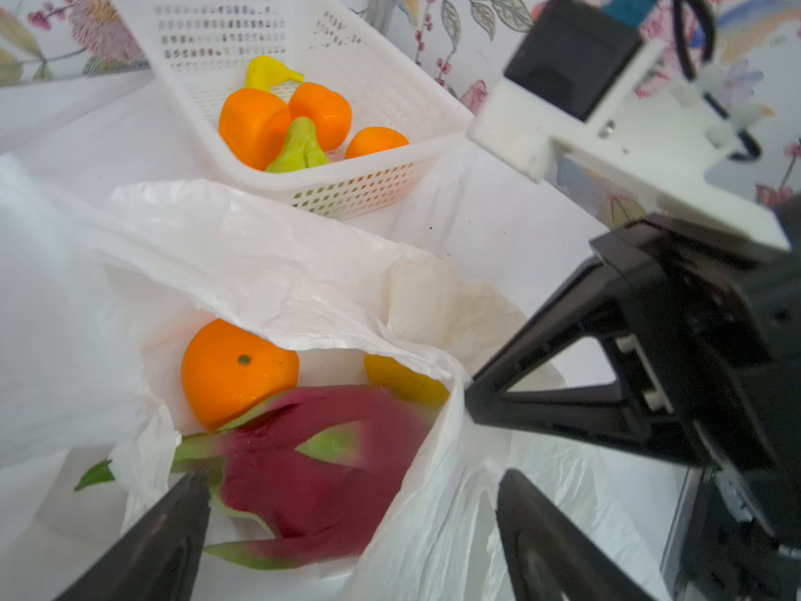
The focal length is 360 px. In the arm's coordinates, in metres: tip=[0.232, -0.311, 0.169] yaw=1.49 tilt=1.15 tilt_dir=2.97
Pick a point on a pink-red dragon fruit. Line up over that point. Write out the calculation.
Pink-red dragon fruit: at (307, 463)
Where the gripper would land: (311, 542)
Offset right in the picture ≈ -0.006 m
Offset up in the picture ≈ 0.027 m
Picture right, in the arm's axes = (cos(yaw), sin(yaw)) = (cos(1.49), sin(1.49)) = (0.081, 0.997)
Picture up, in the arm's axes = (-sin(yaw), cos(yaw)) = (-0.997, 0.081)
Move = offset right * picture right + offset up * picture up = -0.006 * (0.081, 0.997) + 0.027 * (-0.997, 0.081) = (-0.027, -0.004) m
Target = tip + move = (0.232, -0.311) + (-0.027, -0.004) = (0.205, -0.315) m
Distance to move = sqrt((-0.027)^2 + (-0.004)^2) = 0.027 m
Already lined up (within 0.02 m)? 0.027 >= 0.02, so no
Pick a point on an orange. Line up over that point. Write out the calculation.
Orange: at (318, 103)
Where the gripper would land: (311, 542)
Offset right in the picture ≈ -0.017 m
Offset up in the picture ≈ 0.387 m
Picture right, in the arm's axes = (cos(yaw), sin(yaw)) = (cos(1.49), sin(1.49)) = (0.081, 0.997)
Picture up, in the arm's axes = (-sin(yaw), cos(yaw)) = (-0.997, 0.081)
Move = offset right * picture right + offset up * picture up = -0.017 * (0.081, 0.997) + 0.387 * (-0.997, 0.081) = (-0.387, 0.014) m
Target = tip + move = (0.232, -0.311) + (-0.387, 0.014) = (-0.155, -0.297) m
Distance to move = sqrt((-0.387)^2 + 0.014^2) = 0.387 m
Already lined up (within 0.02 m)? 0.387 >= 0.02, so no
